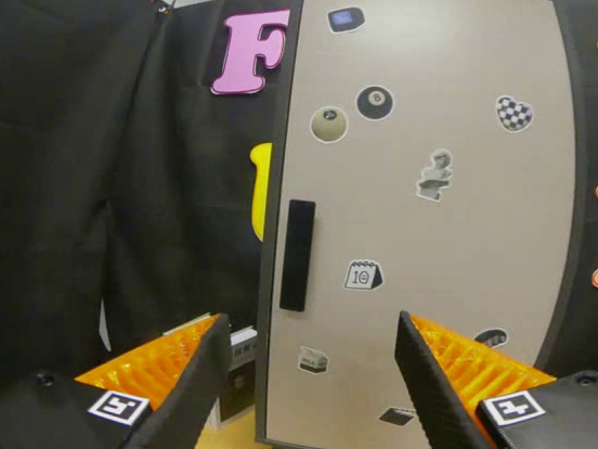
Compare the tall light-grey shoe cabinet seen at (428, 206) with point (119, 76): which one is closer to the camera? tall light-grey shoe cabinet seen at (428, 206)
Compare the black vertical handle seen at (297, 255) with point (275, 421): which one is closer to the camera? black vertical handle seen at (297, 255)
What's the camera depth reading for point (273, 244)? Use metres. 0.413
Next: point (488, 47) or point (120, 318), which is closer to the camera? point (488, 47)
Depth of point (529, 168) from the viewer? Use metres. 0.330
What distance is point (523, 331) from the camera at? Use metres. 0.347
